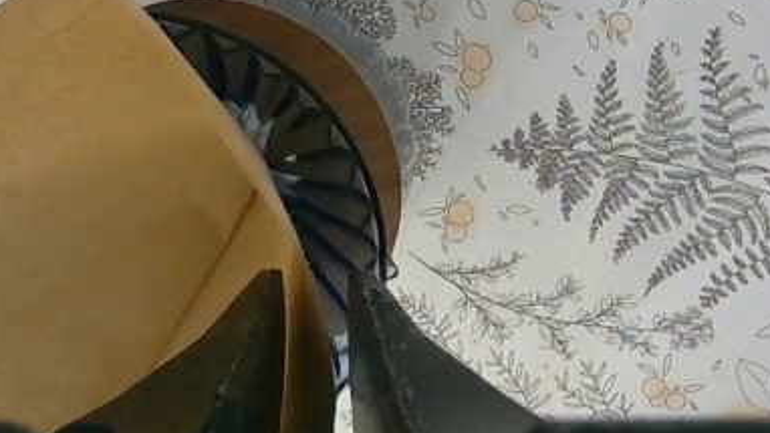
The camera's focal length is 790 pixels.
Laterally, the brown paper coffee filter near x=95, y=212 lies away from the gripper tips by 4 cm left.
